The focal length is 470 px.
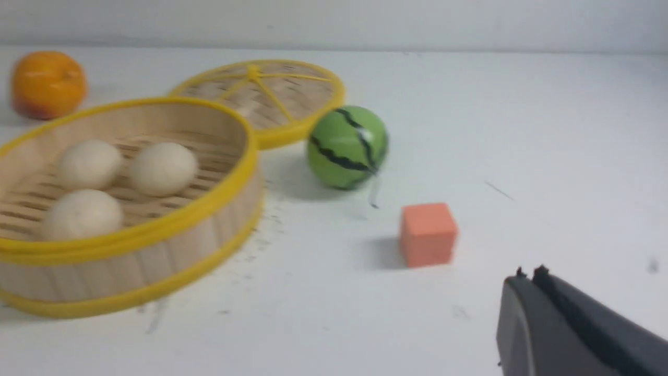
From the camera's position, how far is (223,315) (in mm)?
329

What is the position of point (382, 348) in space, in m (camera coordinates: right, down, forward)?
(0.025, 0.096, 0.302)

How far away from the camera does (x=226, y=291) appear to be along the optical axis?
347 millimetres

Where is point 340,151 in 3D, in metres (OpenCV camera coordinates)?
(-0.003, -0.039, 0.401)

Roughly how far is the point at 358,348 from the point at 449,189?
0.631ft

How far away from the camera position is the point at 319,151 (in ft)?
1.338

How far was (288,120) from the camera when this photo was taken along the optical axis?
0.521 metres

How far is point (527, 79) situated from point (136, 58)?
0.587m

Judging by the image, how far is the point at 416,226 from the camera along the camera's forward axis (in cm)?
34.6

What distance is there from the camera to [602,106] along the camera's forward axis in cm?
56.0

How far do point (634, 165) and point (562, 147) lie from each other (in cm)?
6.7

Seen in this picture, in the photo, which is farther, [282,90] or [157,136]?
[282,90]

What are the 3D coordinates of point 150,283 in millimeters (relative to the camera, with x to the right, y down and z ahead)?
(-136, 61, 333)

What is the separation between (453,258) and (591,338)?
28.4 cm

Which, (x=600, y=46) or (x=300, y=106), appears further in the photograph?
(x=600, y=46)

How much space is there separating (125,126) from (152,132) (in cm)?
2.6

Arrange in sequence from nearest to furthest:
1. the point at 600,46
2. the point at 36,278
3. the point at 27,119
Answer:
the point at 36,278, the point at 27,119, the point at 600,46

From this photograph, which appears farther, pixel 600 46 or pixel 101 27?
pixel 101 27

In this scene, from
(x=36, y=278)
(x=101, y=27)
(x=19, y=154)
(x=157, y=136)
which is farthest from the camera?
(x=101, y=27)

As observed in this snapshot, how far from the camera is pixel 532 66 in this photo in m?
0.669

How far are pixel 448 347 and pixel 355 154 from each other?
174mm

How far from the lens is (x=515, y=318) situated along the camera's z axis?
93 millimetres

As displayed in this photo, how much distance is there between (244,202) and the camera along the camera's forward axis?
1.223 ft
